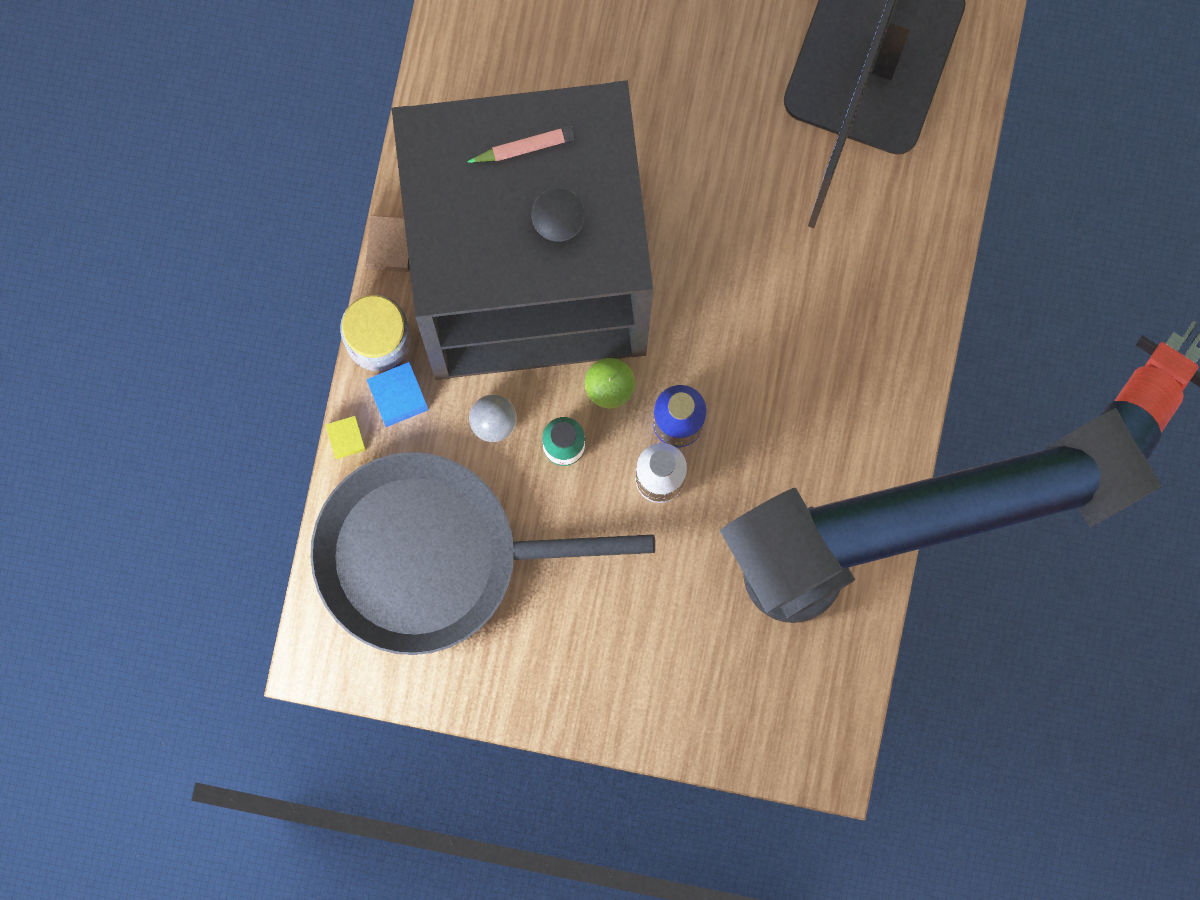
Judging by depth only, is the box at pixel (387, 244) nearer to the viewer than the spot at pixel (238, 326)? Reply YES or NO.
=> YES
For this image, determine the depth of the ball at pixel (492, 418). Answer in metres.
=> 4.37 m
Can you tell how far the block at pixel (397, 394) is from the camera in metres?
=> 4.37 m
